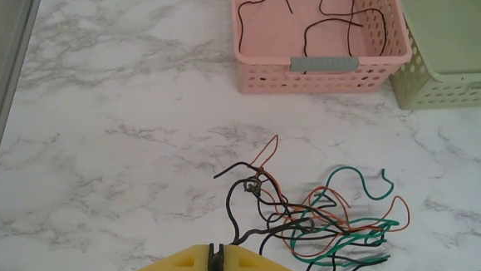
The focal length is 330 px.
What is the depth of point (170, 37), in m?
0.503
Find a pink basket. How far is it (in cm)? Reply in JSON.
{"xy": [275, 66], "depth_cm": 39.3}
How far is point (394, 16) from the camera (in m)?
0.411
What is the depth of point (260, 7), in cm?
51.8
